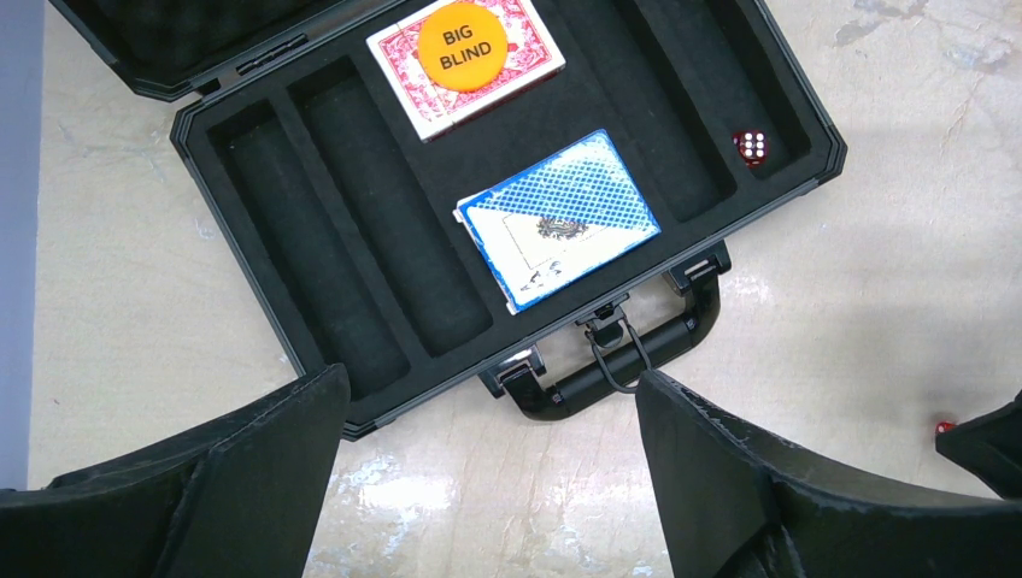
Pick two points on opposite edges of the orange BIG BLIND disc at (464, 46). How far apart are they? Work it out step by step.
Real span ≈ 4.8 cm
Opposite edges: (418, 46), (506, 46)
Span in the image = 506 - 418 = 88 px
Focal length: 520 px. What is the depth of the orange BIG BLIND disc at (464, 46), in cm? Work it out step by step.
Depth = focal length × real span / span in the image = 520 × 4.8 / 88 = 28.4 cm
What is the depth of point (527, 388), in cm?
30.4
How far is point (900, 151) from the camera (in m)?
0.349
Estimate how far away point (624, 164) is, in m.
0.284
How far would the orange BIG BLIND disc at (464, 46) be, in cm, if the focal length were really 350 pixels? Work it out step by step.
Depth = focal length × real span / span in the image = 350 × 4.8 / 88 = 19.1 cm
